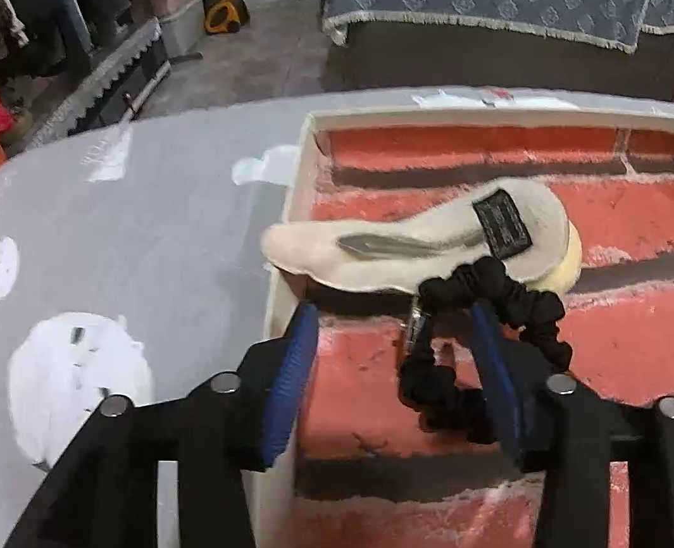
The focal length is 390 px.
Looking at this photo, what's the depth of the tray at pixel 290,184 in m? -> 0.173 m
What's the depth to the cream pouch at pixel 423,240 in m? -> 0.151 m
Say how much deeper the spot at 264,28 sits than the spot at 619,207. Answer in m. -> 2.185 m
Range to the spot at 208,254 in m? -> 0.197 m
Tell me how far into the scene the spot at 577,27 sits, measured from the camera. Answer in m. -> 1.056 m
